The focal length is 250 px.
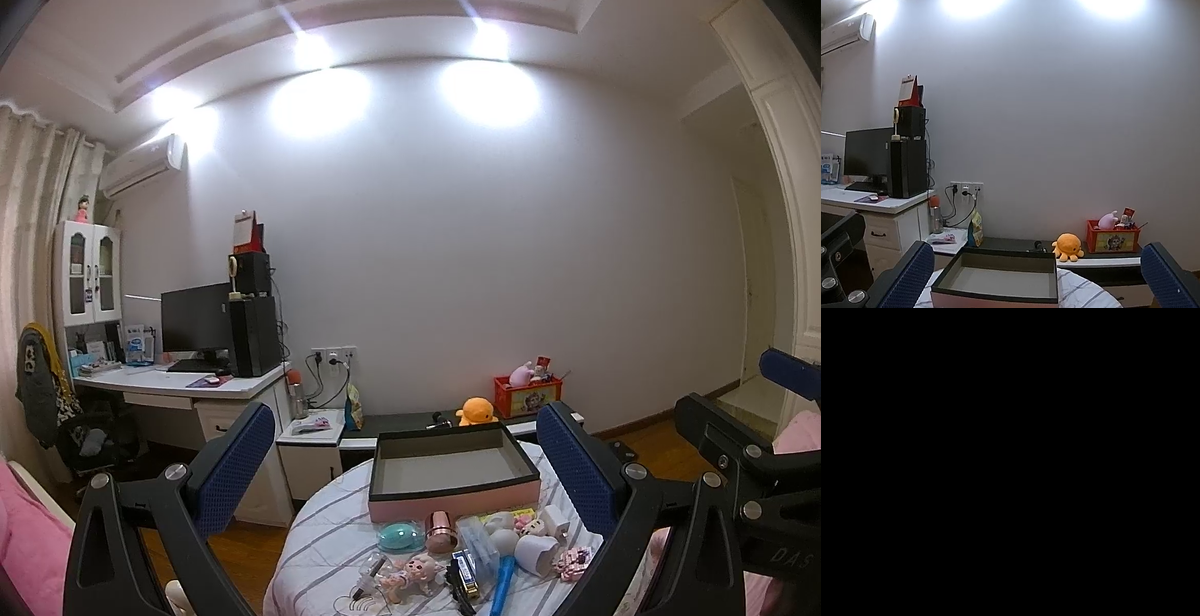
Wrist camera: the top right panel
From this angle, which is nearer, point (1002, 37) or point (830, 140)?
point (1002, 37)

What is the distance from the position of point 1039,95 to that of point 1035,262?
3.984ft

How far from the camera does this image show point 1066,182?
1.620m

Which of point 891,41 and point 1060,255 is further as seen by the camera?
point 891,41

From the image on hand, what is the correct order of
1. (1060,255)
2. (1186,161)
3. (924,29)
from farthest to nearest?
(924,29) > (1186,161) > (1060,255)

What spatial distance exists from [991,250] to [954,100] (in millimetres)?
1289

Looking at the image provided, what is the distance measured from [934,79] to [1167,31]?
1838 millimetres

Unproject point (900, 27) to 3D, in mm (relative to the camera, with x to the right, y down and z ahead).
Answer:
(-978, -1104, 1802)

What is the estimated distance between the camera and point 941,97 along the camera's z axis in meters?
1.738

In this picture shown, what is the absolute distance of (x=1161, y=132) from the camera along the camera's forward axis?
1.517 metres

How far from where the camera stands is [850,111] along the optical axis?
1.889m

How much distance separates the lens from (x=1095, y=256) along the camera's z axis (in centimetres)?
135.0

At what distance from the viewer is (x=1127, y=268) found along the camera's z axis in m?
1.207

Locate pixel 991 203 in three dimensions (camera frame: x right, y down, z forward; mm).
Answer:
(-134, 345, 1697)

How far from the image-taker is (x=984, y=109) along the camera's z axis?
5.547 ft

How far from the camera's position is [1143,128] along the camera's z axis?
1537 millimetres

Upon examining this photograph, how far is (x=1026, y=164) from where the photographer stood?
165.5cm

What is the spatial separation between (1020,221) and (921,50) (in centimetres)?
152.3

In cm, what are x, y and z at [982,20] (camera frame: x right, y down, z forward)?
(-23.7, -101.8, 168.9)

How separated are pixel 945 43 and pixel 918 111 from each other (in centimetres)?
60.0

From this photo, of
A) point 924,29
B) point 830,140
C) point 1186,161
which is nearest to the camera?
point 1186,161

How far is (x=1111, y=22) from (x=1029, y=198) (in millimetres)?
1432

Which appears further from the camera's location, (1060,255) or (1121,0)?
(1121,0)
